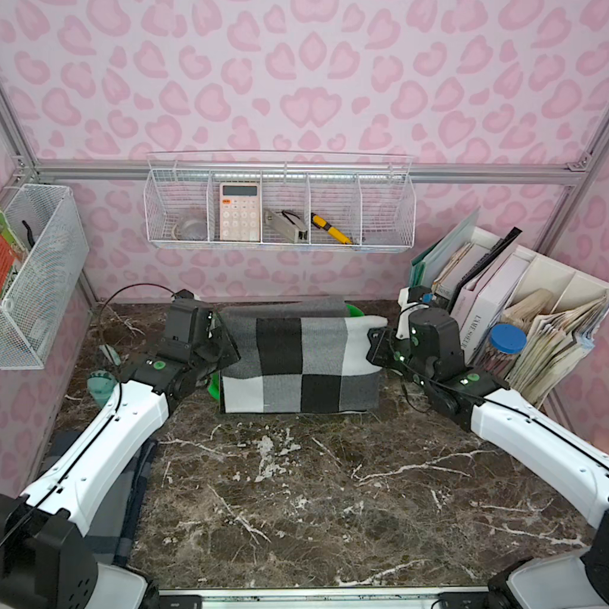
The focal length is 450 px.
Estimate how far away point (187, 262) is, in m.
1.182
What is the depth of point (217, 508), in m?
0.873
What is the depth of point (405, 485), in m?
0.899
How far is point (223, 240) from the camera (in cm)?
98.0
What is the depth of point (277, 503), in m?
0.879
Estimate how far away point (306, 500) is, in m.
0.880
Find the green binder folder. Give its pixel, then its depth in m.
(430, 261), 0.860 m
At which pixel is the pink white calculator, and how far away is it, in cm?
(234, 224), 97.0 cm
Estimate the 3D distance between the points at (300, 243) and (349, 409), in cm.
35.7
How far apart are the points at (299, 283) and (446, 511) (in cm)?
66.7
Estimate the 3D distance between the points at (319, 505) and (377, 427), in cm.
22.1
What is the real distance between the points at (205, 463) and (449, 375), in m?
0.544
